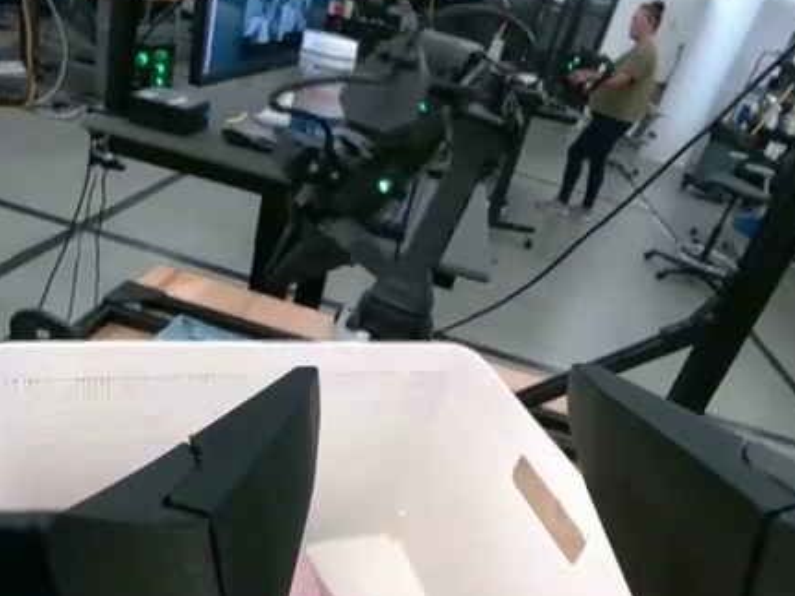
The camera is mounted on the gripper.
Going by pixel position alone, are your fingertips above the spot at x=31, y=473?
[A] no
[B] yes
[B]
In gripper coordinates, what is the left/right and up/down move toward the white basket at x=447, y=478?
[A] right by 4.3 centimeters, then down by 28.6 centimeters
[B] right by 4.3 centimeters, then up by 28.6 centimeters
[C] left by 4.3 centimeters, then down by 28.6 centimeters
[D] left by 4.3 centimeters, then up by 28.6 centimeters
[A]
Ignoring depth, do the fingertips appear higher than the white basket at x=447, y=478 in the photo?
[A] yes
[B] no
[A]
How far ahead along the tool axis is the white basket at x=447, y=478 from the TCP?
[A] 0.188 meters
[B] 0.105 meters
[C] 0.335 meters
[C]
